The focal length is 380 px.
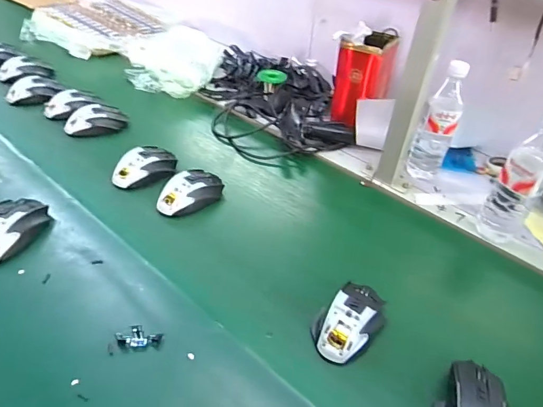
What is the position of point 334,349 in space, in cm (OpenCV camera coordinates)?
(7.7, 17.7, 46.1)

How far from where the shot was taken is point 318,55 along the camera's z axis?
40.48 inches

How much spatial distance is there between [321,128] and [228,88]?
0.321 metres

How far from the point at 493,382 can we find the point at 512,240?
304 millimetres

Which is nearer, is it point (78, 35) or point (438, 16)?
point (438, 16)

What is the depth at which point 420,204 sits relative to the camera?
68.2 cm

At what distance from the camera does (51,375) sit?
0.435 m

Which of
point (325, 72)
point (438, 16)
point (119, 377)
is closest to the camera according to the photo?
point (119, 377)

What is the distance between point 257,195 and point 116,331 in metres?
0.315

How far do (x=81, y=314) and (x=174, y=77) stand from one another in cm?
66.0

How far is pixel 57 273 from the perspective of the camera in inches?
21.19

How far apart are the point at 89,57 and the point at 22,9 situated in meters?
0.610

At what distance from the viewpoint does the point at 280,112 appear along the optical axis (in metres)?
0.852

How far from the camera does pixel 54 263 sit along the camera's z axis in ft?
1.815

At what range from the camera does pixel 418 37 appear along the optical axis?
56.6 centimetres

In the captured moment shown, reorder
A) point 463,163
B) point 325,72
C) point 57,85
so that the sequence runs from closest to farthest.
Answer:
point 463,163, point 57,85, point 325,72

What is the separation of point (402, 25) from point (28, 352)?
0.862 m

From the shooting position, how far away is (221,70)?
1.072 m

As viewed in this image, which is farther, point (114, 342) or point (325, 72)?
point (325, 72)

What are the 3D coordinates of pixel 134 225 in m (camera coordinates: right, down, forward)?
(-0.220, 0.036, 0.644)

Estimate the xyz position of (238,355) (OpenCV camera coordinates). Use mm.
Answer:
(-38, 180, 459)

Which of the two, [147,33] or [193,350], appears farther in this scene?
[147,33]

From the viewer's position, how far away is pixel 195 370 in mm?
447
